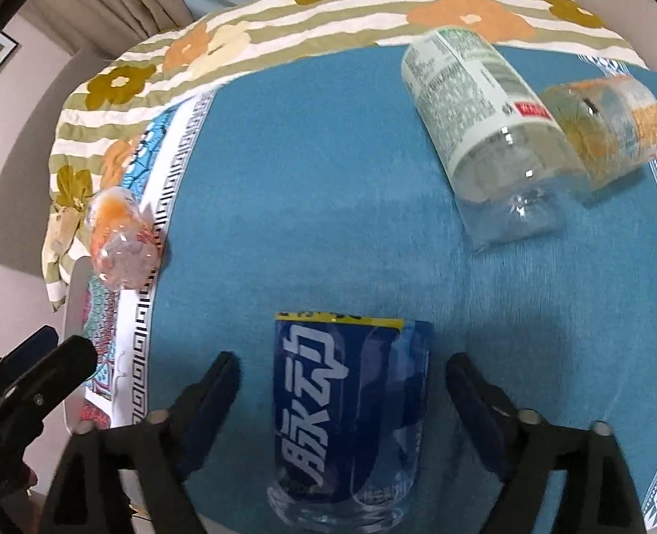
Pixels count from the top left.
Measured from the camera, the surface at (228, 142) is 22.4 cm away.
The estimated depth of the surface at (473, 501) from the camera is 9.9 cm.
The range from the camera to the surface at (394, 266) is 14.9 cm.
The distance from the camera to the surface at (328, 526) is 7.0 cm.
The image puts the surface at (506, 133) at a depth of 8.4 cm.
